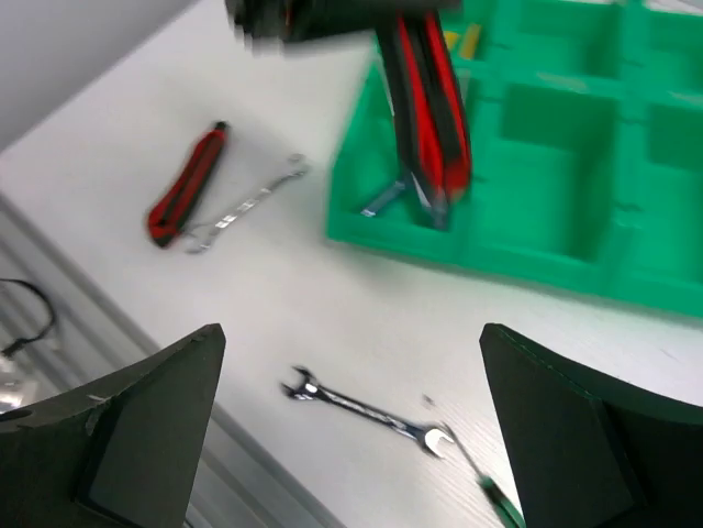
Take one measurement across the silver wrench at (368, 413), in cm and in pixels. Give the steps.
Real size ~ 12.5 cm
Opposite edges: (299, 384), (439, 443)
Apparent size = sqrt((439 - 299)**2 + (443 - 384)**2) = 152 px
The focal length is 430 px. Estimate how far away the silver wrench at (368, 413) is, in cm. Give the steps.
Distance = focal length * real size / apparent size = 430 * 12.5 / 152 = 35.4 cm
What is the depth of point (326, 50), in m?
0.534
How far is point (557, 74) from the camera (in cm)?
39.3
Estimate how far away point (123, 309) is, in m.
0.415
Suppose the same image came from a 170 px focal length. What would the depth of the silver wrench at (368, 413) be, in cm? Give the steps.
Distance = focal length * real size / apparent size = 170 * 12.5 / 152 = 14.0 cm
